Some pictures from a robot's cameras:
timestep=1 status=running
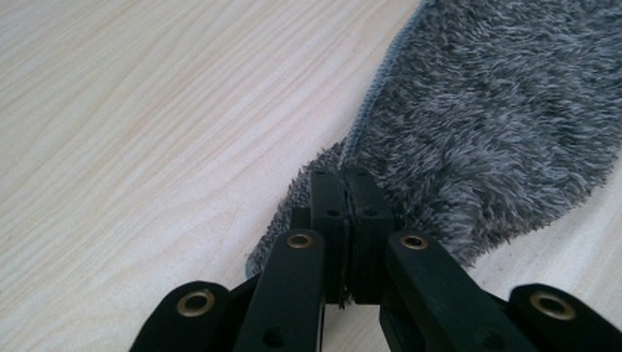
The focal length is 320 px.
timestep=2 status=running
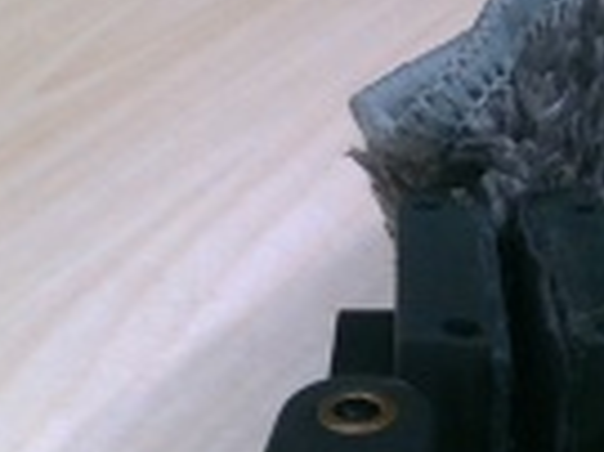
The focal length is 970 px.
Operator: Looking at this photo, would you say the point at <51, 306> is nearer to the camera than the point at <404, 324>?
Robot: no
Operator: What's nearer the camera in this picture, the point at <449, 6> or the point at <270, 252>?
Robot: the point at <270, 252>
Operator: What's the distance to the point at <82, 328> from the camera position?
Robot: 23.0 centimetres
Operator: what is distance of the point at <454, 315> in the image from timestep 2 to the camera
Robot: 8.1 centimetres
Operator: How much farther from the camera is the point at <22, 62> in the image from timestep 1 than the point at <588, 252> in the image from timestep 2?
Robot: 12.9 centimetres
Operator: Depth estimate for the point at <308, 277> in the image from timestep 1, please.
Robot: 6.2 centimetres
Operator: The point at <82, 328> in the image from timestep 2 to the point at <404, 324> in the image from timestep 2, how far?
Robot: 16.1 centimetres
